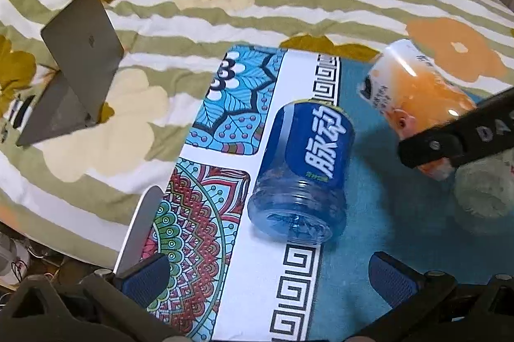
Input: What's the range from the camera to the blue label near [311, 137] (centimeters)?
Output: 19.6 cm, roughly.
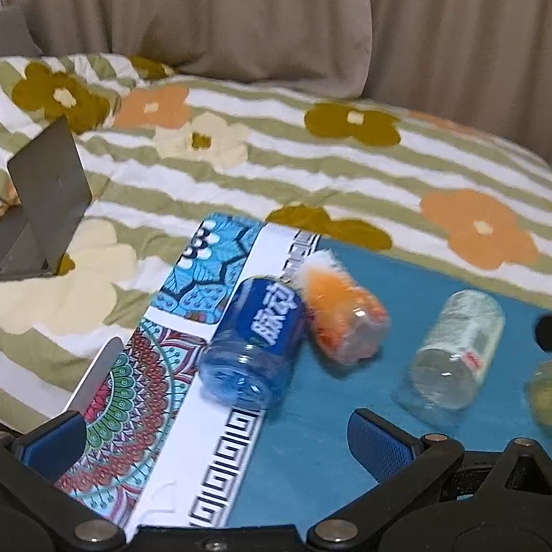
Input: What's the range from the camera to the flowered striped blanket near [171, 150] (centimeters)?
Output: 91.8 cm, roughly.
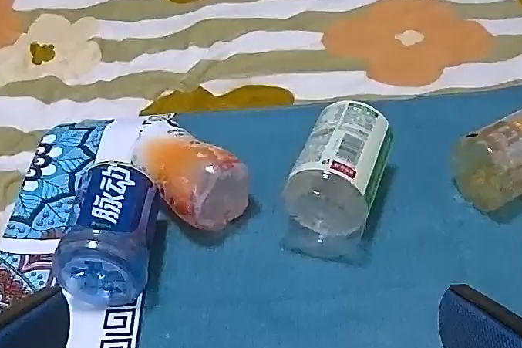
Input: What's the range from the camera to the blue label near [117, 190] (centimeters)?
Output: 38.9 cm, roughly.
